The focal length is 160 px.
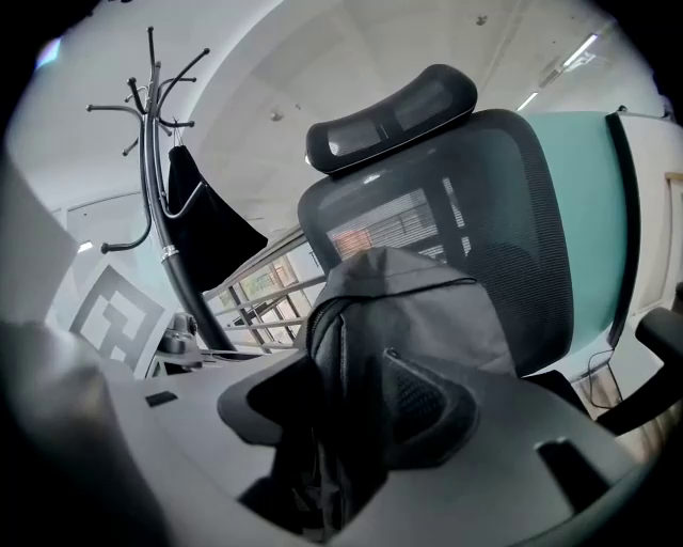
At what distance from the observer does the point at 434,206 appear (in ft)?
0.82

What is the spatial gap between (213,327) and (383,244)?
0.36 metres

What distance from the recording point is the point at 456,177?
22.5cm

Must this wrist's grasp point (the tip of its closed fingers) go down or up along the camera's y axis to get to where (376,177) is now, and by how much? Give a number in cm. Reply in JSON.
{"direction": "up", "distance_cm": 23.3}

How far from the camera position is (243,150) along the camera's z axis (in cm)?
211.5

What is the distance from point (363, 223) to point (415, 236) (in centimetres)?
10.1

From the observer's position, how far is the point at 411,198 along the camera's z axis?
264 mm

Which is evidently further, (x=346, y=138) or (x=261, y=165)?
(x=261, y=165)

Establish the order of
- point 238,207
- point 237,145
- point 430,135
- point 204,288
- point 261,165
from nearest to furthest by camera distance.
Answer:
point 430,135
point 204,288
point 237,145
point 261,165
point 238,207

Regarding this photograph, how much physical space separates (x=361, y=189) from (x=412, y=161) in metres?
0.11

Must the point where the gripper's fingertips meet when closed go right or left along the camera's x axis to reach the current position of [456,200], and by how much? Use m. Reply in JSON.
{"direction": "right", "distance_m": 0.192}

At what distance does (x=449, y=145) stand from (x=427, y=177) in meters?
0.08

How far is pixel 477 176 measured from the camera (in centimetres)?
20.7

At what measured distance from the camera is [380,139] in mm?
261

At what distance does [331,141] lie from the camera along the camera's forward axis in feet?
0.90

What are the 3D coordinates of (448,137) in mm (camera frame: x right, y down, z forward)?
(183, -244, 213)

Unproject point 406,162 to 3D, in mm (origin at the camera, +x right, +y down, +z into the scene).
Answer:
(108, -202, 256)

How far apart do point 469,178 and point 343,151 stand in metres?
0.24

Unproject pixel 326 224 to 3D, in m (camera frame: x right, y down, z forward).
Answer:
(-0.045, -0.098, 0.329)

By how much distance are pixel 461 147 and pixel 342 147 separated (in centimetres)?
22.6

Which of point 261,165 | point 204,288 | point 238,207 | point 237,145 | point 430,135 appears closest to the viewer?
point 430,135

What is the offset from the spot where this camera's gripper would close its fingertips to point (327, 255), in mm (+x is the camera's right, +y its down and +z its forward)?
(-36, -87, 230)

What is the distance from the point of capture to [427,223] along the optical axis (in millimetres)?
262

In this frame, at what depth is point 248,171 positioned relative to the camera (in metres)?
2.66

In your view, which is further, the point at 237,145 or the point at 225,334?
the point at 237,145

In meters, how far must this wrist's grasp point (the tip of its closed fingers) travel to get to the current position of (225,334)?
0.28

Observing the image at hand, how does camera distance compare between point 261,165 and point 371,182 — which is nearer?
point 371,182
